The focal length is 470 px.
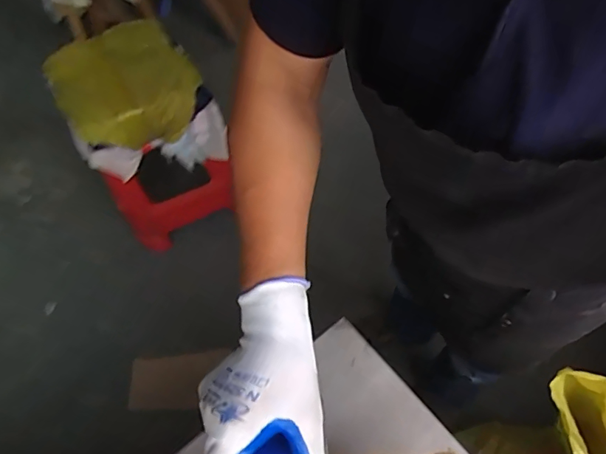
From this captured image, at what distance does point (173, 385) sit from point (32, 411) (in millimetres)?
460

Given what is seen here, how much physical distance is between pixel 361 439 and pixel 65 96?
1.050 m

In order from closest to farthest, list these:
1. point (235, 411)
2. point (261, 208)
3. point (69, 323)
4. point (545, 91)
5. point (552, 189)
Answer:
point (545, 91) → point (552, 189) → point (235, 411) → point (261, 208) → point (69, 323)

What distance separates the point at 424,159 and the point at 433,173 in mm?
15

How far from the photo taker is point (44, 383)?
1.525 m

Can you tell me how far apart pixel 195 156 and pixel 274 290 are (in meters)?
1.027

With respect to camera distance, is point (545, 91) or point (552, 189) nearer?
point (545, 91)

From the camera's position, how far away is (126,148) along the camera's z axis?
49.58 inches

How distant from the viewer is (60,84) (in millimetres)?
1226

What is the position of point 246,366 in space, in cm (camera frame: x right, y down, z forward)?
(-4.2, 10.8, 35.2)

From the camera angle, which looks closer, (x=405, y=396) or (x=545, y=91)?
(x=545, y=91)

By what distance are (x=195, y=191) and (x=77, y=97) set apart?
1.312ft

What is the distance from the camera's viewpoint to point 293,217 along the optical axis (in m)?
0.408

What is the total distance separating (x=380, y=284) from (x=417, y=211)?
0.814 metres

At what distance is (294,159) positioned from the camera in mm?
415

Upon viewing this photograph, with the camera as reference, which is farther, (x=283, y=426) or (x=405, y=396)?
(x=405, y=396)

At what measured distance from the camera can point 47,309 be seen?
1571mm

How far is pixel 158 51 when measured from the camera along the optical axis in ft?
4.337

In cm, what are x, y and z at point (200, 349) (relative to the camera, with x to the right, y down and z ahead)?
(-30.6, 37.6, 140.7)

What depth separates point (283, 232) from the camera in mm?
400

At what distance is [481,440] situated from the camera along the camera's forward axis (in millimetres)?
1032

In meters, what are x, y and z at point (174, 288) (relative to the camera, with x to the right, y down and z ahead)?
(-0.401, 0.204, 1.511)

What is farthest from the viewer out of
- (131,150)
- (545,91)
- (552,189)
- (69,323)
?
(69,323)
